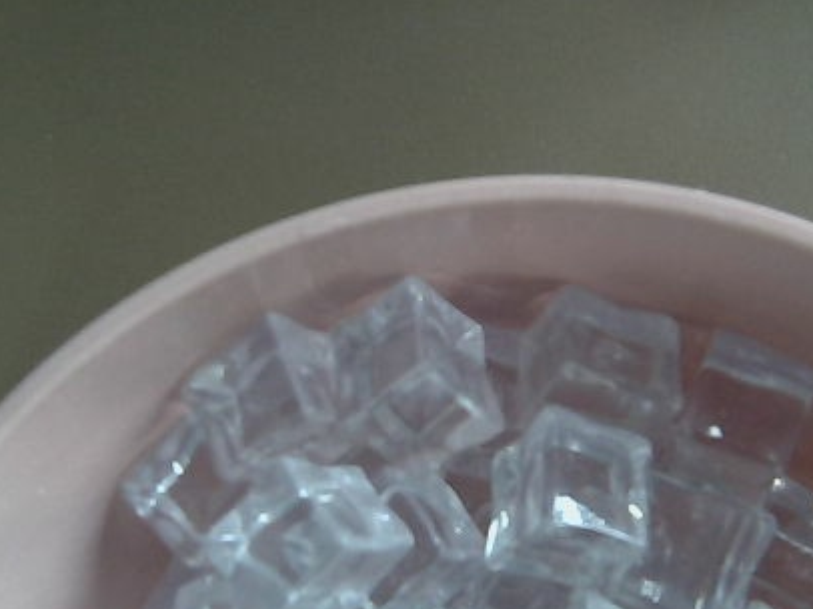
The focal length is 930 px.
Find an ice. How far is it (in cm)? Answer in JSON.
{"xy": [571, 487], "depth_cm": 16.4}
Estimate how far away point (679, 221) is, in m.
0.125
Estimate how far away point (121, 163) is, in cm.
22.3
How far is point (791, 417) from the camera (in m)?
0.165
